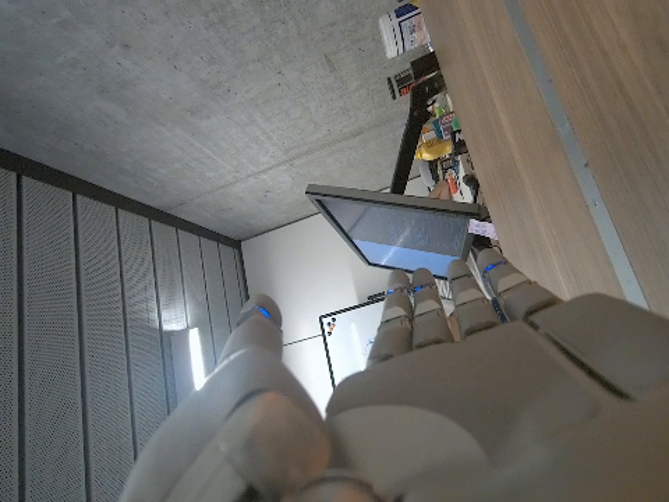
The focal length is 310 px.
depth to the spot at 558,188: 250 mm
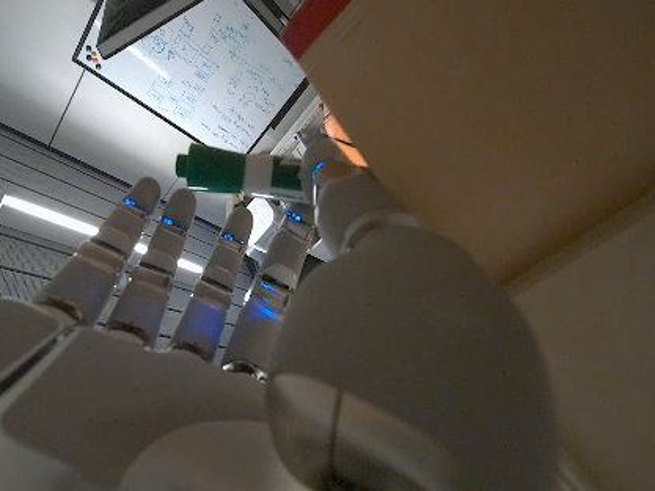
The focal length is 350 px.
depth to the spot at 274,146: 2653 mm
